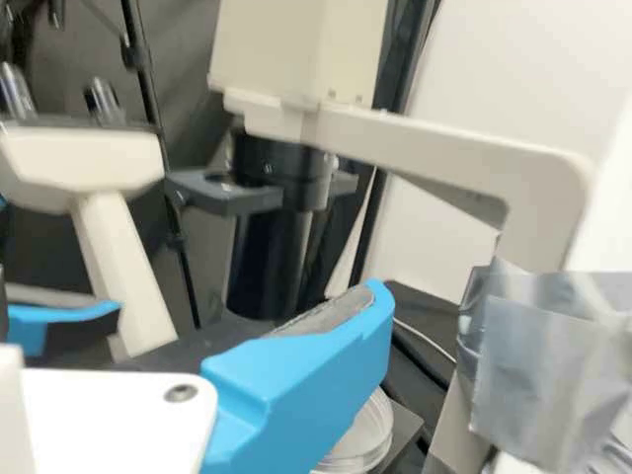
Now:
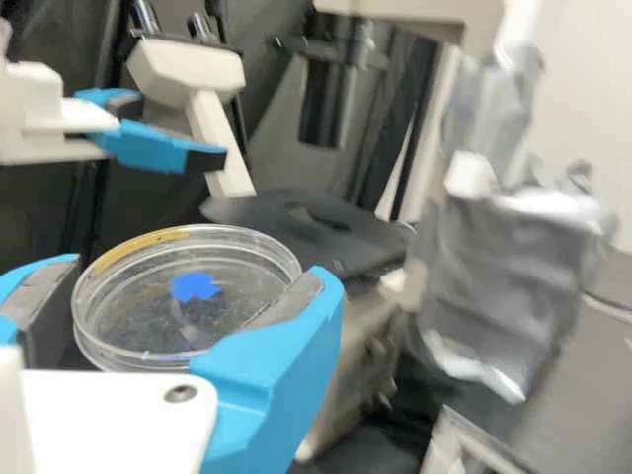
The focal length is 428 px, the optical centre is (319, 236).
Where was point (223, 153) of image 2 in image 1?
[113, 313]
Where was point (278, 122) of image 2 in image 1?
hidden
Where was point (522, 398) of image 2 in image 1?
out of view
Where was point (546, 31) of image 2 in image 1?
out of view
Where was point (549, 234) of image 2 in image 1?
out of view
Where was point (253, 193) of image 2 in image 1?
[168, 341]
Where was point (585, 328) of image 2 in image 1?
out of view
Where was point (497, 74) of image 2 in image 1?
[586, 324]
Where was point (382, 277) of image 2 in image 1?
out of view
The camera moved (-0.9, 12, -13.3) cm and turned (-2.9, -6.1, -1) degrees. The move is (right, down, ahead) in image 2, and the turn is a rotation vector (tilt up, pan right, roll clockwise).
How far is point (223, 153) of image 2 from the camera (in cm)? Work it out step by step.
Match in image 1: (113, 313)
Lens distortion: small
Without the rotation = (113, 313) rotated by (2.9, 6.1, 1) degrees = (167, 285)
Disparity in y = 285 - 153 = 132 px
Pixels from centre = 285 - 236 = 49 px
Depth = (focal length · move down - pixels from centre · move ahead) / disparity = (428 · 12 - 49 · (-13.3)) / 132 = (5136 - (-651.7)) / 132 = 5787.7 / 132 = 43.8 cm
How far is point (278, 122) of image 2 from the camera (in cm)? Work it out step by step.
Match in image 1: hidden, so can't triangulate
Depth ≈ 110.2 cm
